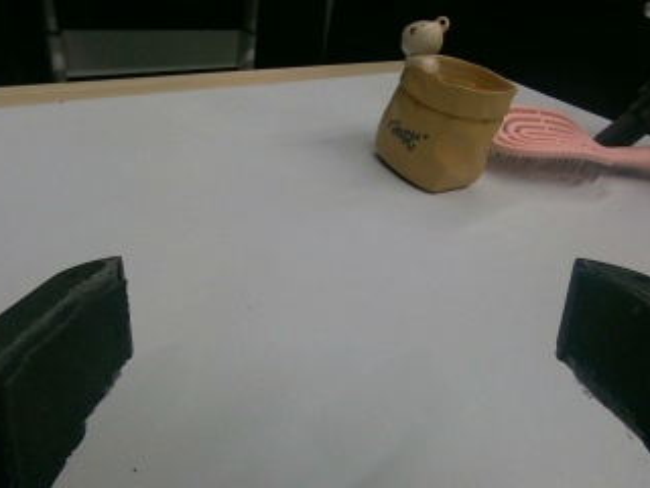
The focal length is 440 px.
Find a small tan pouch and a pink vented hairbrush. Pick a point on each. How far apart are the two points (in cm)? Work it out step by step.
Small tan pouch: pixel (449, 106), depth ≈ 28.5 cm
Pink vented hairbrush: pixel (543, 147), depth ≈ 36.7 cm
Gap across the image ≈ 10.6 cm
Depth gap = 36.7 − 28.5 = 8.2 cm
Straight-line distance = √(gap across the image² + depth gap²) = √(10.6² + 8.2²) = 13.4 cm
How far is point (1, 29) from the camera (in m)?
1.223
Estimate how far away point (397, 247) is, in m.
0.264
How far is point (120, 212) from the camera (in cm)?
24.5
